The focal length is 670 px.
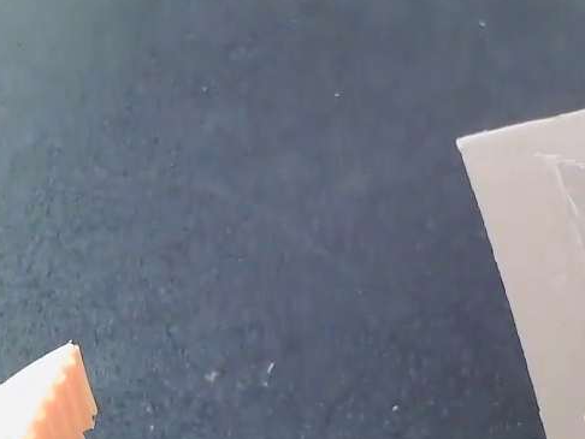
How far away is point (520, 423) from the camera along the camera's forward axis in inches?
10.42

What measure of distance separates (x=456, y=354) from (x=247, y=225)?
11.6cm

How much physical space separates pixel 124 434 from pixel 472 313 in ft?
0.55

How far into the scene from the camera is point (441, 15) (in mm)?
387

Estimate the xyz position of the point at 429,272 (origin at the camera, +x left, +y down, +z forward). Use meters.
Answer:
(-0.063, 0.024, 0.303)

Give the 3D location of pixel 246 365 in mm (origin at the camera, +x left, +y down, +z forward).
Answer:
(21, 63, 286)

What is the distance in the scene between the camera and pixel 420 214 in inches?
12.53

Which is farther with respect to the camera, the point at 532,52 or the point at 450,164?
the point at 532,52

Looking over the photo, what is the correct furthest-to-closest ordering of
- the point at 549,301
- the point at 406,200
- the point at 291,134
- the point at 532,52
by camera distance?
the point at 532,52, the point at 291,134, the point at 406,200, the point at 549,301

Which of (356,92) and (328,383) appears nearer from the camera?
(328,383)

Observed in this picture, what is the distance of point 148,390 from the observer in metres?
0.28

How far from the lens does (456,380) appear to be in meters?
0.28

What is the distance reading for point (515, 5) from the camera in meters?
0.39

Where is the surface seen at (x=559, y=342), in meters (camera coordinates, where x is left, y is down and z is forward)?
(-0.073, 0.033, 0.168)

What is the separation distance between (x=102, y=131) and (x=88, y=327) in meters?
0.12

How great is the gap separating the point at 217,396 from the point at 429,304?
104 mm

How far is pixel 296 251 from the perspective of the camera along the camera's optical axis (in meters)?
0.31

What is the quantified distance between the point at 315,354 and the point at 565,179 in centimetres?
14.6

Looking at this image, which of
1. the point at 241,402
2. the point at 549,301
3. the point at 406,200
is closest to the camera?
the point at 549,301

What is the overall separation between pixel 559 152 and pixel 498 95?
18.4cm

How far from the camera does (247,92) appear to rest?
1.188ft

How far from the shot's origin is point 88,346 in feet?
0.96

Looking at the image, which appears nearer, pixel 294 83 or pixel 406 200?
pixel 406 200
